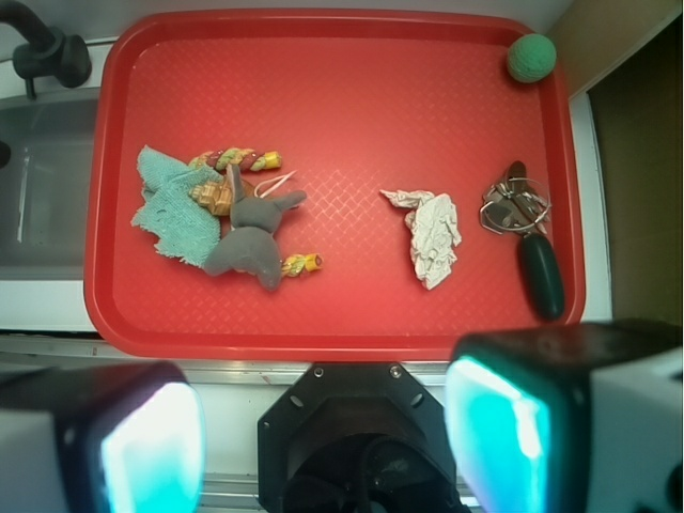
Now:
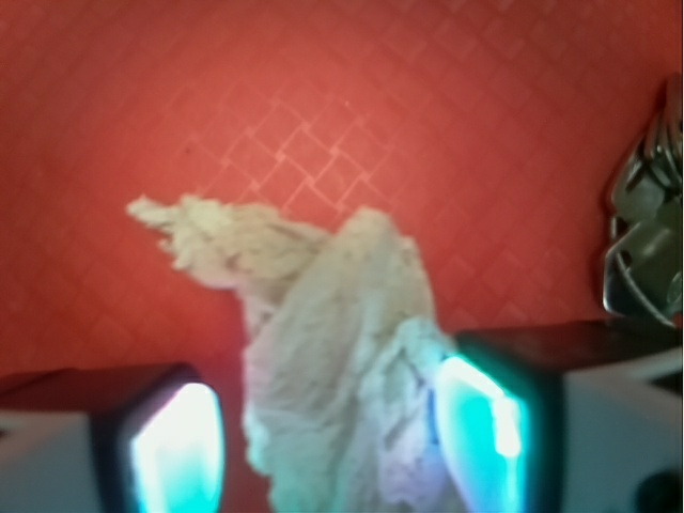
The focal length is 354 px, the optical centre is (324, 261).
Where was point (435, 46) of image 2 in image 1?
[435, 154]
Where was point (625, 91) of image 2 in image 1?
[491, 167]
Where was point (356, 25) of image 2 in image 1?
[415, 147]
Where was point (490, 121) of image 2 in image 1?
[448, 174]
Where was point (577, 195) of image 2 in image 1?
[473, 195]
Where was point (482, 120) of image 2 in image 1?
[446, 173]
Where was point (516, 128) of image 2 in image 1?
[456, 176]
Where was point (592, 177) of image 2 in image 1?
[478, 191]
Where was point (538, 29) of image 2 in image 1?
[465, 149]
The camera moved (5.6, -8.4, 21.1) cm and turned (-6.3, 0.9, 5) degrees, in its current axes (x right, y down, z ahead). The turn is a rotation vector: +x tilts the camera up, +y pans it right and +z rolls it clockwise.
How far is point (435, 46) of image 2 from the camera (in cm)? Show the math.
In image 1: (435, 154)
Lens distortion: too large to triangulate
Depth by eye ≈ 7.6 cm
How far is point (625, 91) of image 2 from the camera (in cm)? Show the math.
In image 1: (491, 167)
Lens distortion: too large to triangulate
Depth by eye ≈ 7.9 cm
